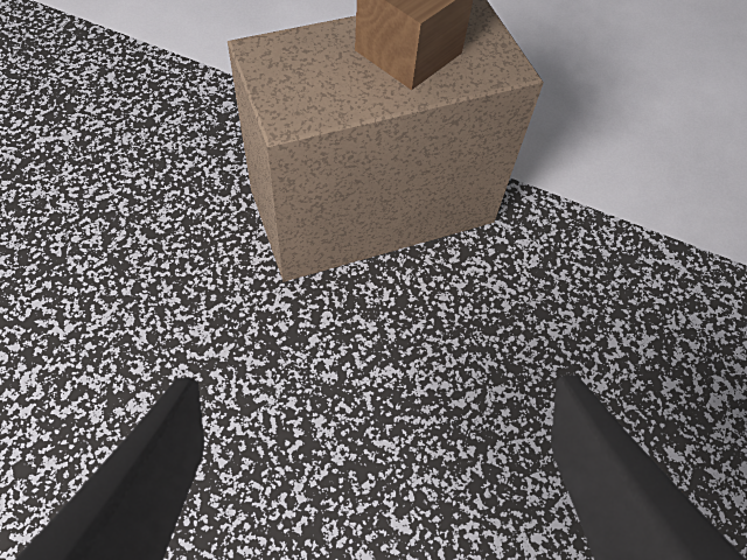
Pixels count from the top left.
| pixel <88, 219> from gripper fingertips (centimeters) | 17.5 |
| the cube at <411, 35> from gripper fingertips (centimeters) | 10.6 |
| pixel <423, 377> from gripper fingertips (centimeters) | 10.7 |
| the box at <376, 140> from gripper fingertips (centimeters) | 9.7 |
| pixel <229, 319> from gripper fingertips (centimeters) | 12.4 |
